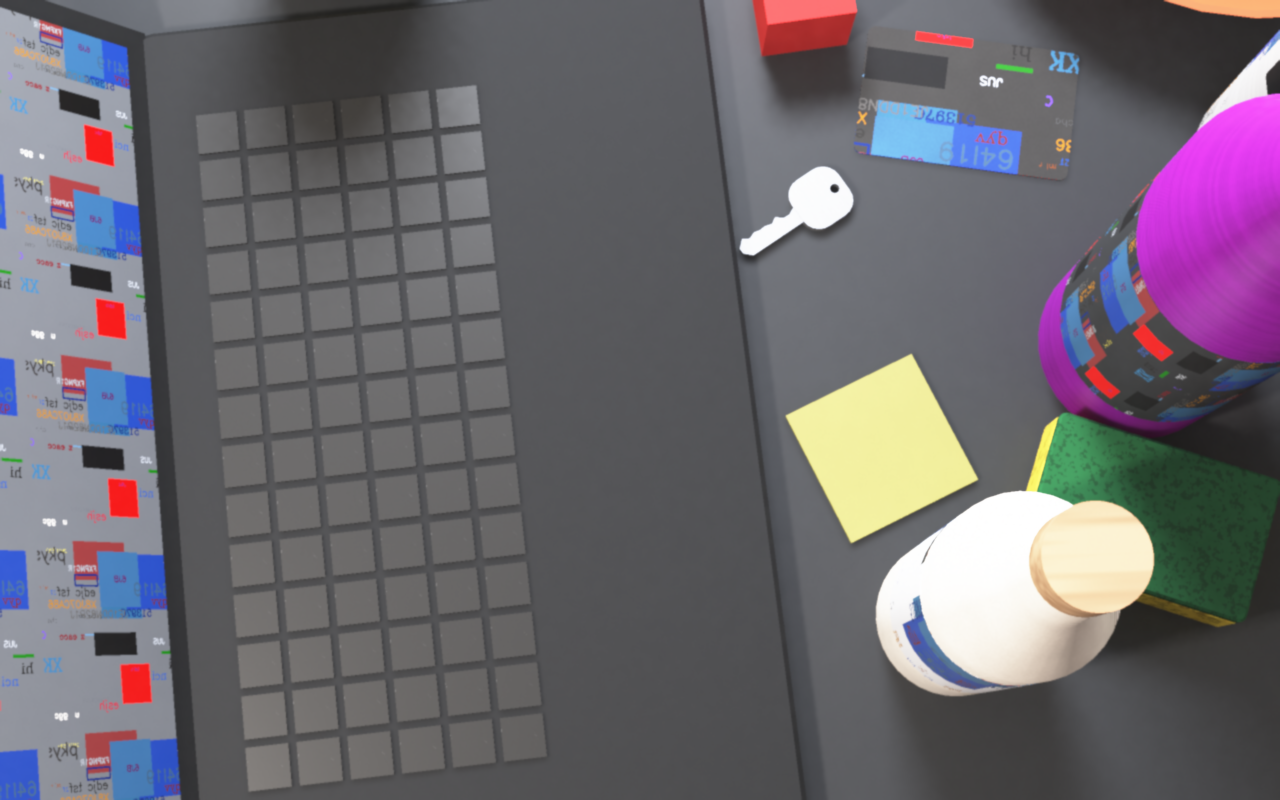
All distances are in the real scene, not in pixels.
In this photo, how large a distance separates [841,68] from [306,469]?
267mm

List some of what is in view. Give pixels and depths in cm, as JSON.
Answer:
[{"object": "card", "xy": [967, 103], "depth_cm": 78.2}, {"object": "laptop", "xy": [380, 413], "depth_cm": 74.5}]

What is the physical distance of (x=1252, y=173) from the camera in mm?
549

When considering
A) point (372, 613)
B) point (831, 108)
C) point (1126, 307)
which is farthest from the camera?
point (831, 108)

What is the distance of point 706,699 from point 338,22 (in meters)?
0.304

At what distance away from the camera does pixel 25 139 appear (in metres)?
0.709

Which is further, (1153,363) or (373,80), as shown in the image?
(373,80)

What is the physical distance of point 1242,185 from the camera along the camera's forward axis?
552 millimetres

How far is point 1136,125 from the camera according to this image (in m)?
0.781

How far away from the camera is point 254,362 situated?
74.8 cm

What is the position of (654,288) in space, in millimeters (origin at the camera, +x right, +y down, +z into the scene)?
(6, -43, 756)

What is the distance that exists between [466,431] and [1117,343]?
24.5cm

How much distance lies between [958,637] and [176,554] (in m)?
0.304

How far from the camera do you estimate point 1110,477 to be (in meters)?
0.726

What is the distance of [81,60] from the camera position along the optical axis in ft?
2.431

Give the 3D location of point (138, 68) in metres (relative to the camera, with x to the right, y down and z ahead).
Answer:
(-0.198, -0.131, 0.767)

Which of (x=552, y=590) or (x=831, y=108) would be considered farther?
(x=831, y=108)

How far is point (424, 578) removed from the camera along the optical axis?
0.734 m
